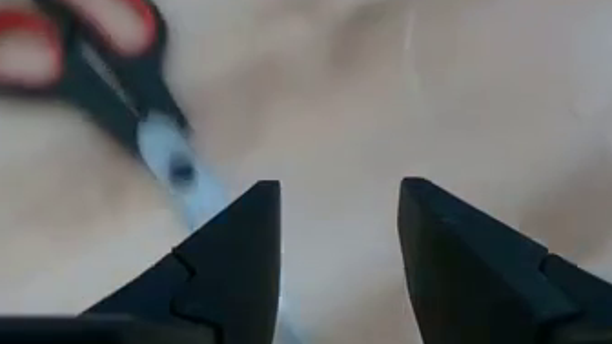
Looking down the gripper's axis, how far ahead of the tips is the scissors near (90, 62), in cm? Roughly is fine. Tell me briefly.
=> Something like 12 centimeters.
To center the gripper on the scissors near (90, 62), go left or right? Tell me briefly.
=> Going by the photo, left.
